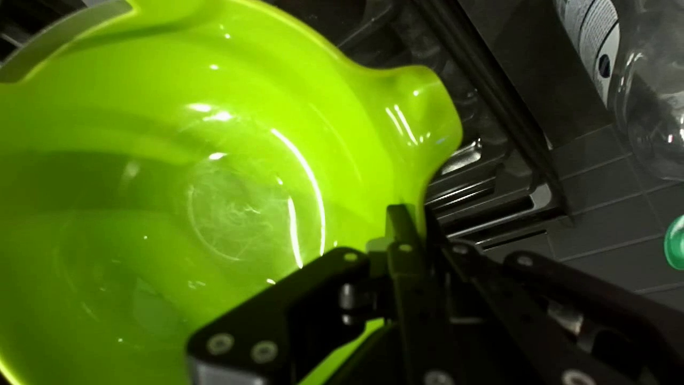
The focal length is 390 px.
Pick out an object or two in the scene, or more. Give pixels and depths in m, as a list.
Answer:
- spout (422, 112): 0.164 m

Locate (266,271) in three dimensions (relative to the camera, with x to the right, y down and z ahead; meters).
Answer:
(-0.041, 0.042, 0.211)

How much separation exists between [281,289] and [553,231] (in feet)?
1.322

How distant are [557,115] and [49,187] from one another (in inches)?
18.18

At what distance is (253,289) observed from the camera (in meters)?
0.210

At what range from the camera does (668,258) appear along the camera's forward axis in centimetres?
19.7

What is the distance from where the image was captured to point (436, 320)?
0.087m

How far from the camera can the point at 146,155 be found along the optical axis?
197mm

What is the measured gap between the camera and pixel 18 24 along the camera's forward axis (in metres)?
0.302

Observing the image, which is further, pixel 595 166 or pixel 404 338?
pixel 595 166

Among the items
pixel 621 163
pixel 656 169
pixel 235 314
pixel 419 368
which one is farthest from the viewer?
pixel 621 163

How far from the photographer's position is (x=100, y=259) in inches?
7.64

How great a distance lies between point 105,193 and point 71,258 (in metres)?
0.034

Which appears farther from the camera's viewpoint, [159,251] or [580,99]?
[580,99]

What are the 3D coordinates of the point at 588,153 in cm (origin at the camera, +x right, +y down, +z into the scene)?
(27.8, -4.5, 44.2)

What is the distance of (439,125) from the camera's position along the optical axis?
0.541 feet

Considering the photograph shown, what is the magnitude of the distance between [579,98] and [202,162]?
0.401 meters

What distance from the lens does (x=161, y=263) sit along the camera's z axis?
0.667 feet
